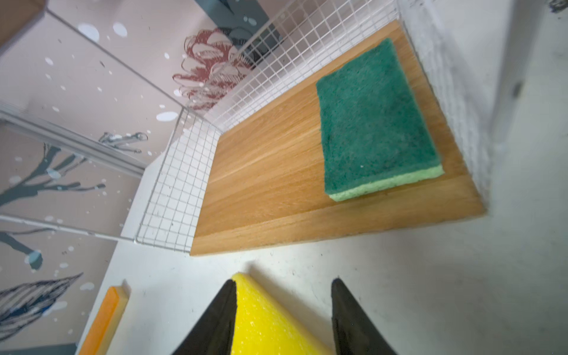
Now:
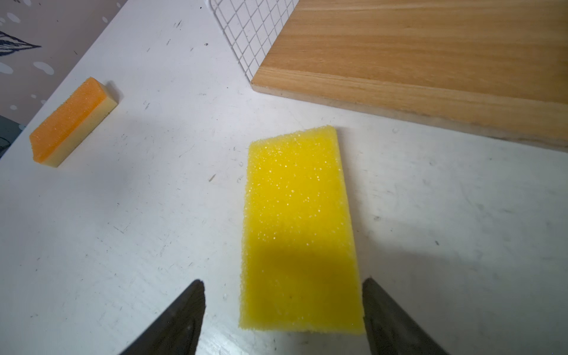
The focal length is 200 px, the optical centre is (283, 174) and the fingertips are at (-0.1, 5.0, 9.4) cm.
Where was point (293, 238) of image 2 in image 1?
out of view
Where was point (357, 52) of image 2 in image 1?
[237, 206]
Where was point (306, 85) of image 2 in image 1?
[216, 244]
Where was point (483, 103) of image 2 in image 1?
[296, 222]
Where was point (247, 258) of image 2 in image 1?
out of view
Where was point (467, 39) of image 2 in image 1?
[284, 174]
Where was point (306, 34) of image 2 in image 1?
[213, 201]
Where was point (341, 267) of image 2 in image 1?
out of view
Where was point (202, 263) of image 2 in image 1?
out of view
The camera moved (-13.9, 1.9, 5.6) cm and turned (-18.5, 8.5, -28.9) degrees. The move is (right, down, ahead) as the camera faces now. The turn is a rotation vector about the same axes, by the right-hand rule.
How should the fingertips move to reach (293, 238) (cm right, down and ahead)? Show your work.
In image 1: out of view, so can't triangulate
Depth by eye ≈ 11.3 cm
Right of the camera ≈ 0.6 cm
Down from the camera ≈ 3.4 cm
Offset = (right, down, depth) − fingertips = (0.6, 3.4, 11.3) − (-0.1, 5.0, 9.4) = (0.7, -1.6, 1.9) cm
Between the fingers? no
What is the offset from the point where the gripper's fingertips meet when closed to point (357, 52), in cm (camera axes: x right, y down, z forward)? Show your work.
In image 1: (237, 206)
Lens distortion: small
Without the rotation = (237, 206) rotated by (18.5, -8.5, 28.9) degrees = (210, 107)
Parallax in x = 210 − 357 = -147 px
Pixels from centre = 210 − 283 = -73 px
Depth = (focal length × move right − pixels from centre × move ahead) ÷ parallax = (200 × (-13.9) − (-73) × 5.6) ÷ (-147) = (-2780 − (-408.8)) ÷ (-147) = -2371.2 ÷ (-147) = 16.1 cm
Right of the camera ≈ 6.0 cm
Down from the camera ≈ -9.2 cm
Offset = (right, down, depth) − fingertips = (6.0, -9.2, 16.1) − (-0.1, 5.0, 9.4) = (6.1, -14.2, 6.7) cm
Between the fingers? no
